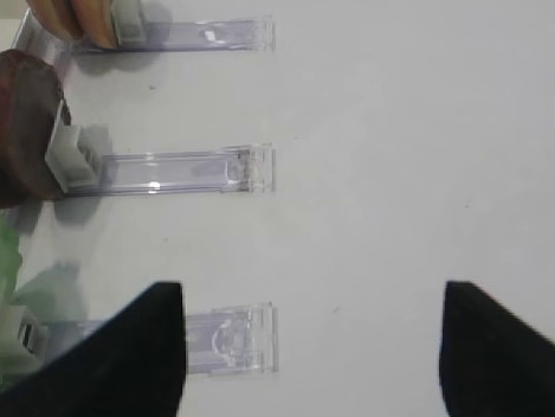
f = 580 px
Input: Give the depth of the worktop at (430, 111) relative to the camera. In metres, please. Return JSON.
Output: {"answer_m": 0.435}
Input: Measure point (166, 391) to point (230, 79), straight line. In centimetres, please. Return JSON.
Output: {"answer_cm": 38.1}
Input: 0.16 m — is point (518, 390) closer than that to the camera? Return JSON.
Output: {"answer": true}
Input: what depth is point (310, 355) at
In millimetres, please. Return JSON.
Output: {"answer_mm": 328}
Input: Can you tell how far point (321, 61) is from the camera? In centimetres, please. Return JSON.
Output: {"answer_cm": 47.4}
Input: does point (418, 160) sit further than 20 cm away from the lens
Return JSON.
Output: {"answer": true}
